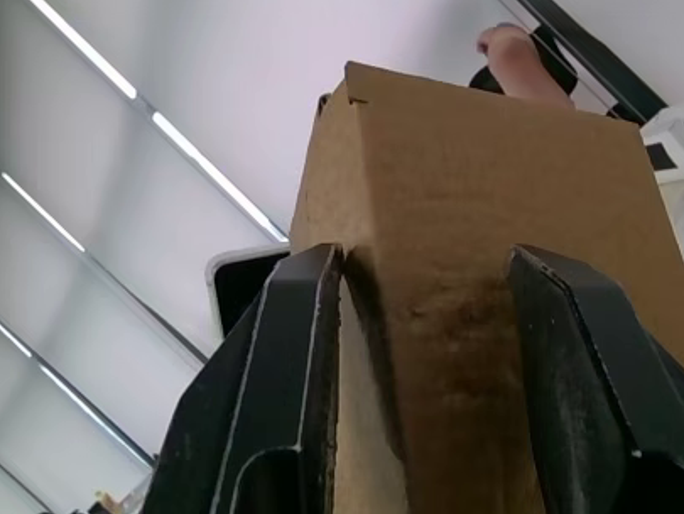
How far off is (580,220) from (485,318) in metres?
0.03

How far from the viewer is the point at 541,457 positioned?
80 mm

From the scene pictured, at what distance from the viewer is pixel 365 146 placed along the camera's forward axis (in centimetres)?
10.8

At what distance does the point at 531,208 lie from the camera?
0.11m

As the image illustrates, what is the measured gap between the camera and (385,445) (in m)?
0.09

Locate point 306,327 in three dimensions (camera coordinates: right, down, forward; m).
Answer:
(-0.004, 0.008, 0.074)

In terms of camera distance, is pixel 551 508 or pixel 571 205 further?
pixel 571 205

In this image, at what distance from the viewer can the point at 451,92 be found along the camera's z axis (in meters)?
0.12

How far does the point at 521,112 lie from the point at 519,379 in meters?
0.05

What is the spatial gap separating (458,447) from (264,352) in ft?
0.11

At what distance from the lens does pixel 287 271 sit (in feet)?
0.29

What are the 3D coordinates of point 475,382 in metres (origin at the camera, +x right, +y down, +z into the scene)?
(0.019, 0.018, 0.094)

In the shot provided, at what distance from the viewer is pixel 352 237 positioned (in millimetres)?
109

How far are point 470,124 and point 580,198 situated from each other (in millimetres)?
25

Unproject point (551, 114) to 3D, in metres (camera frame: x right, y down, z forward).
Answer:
(0.041, -0.028, 0.126)

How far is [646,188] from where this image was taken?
0.13 metres

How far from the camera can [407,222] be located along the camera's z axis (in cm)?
10.3

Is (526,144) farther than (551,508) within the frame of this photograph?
Yes

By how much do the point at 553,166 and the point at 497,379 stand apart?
0.05 metres

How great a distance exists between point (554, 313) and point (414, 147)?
4.3 cm

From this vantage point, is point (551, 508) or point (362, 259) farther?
point (362, 259)
